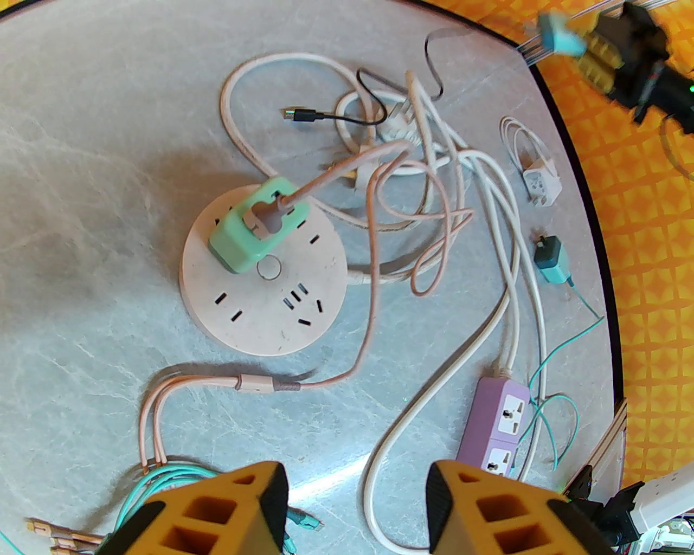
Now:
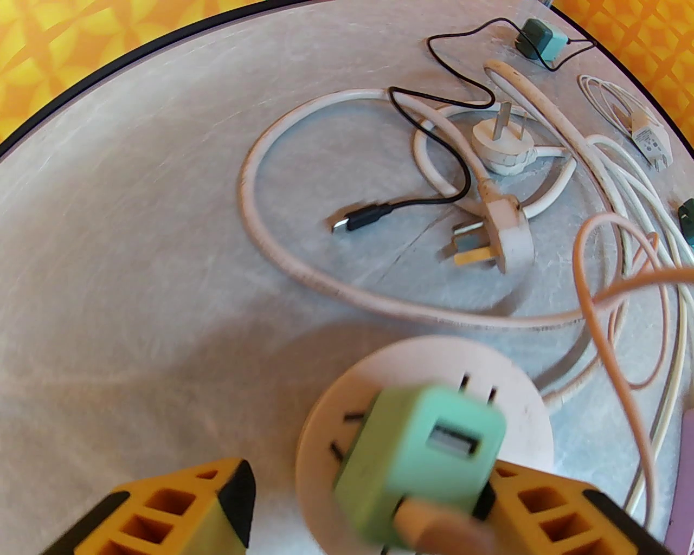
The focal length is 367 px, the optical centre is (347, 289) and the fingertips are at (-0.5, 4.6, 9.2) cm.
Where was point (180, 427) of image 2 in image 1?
[129, 196]
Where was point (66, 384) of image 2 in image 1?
[64, 152]
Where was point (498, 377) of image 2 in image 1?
[322, 231]
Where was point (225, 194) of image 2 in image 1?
[215, 83]
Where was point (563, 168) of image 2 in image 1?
[435, 158]
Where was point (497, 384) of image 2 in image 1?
[320, 234]
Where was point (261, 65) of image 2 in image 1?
[274, 15]
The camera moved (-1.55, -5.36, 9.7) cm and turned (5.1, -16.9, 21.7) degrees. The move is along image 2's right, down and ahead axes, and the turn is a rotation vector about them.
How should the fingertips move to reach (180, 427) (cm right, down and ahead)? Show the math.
In image 1: (129, 196)
Lens distortion: too large to triangulate
Depth by eye ≈ 13.1 cm
Right of the camera ≈ -6.9 cm
Down from the camera ≈ 5.7 cm
From the fingertips = (right, down, depth) − fingertips = (-6.9, 5.7, 13.1) − (-0.5, 4.6, 9.2) = (-6.4, 1.1, 3.9) cm
Between the fingers? no
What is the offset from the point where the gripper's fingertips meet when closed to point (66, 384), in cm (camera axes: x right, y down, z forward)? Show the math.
In image 1: (64, 152)
Lens distortion: too large to triangulate
Depth by eye ≈ 12.7 cm
Right of the camera ≈ -13.4 cm
Down from the camera ≈ 4.5 cm
From the fingertips = (right, down, depth) − fingertips = (-13.4, 4.5, 12.7) − (-0.5, 4.6, 9.2) = (-12.9, -0.1, 3.5) cm
Between the fingers? no
